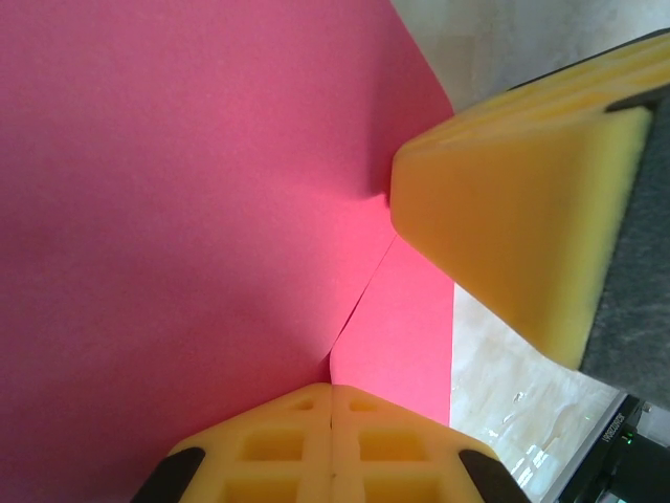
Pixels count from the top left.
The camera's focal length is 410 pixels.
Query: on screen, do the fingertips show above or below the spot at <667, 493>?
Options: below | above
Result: above
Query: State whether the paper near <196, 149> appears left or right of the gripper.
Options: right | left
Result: left
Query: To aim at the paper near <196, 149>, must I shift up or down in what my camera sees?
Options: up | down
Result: up
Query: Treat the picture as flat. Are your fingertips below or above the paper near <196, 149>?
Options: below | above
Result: below
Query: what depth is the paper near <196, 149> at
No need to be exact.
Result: 2 inches.
